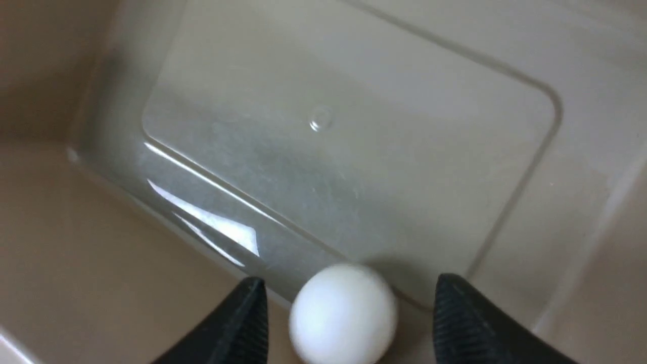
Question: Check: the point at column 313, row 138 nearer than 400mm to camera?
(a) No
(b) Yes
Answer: (b)

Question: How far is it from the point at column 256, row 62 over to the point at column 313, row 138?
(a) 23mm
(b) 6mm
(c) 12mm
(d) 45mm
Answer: (d)

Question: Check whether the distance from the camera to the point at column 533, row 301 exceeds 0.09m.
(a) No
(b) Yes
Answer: (b)

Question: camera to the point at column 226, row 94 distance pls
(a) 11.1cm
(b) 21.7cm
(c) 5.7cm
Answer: (b)

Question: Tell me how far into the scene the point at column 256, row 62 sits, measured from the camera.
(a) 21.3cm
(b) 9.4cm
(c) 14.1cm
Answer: (a)

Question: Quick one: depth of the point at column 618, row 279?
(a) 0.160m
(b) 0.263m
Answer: (a)

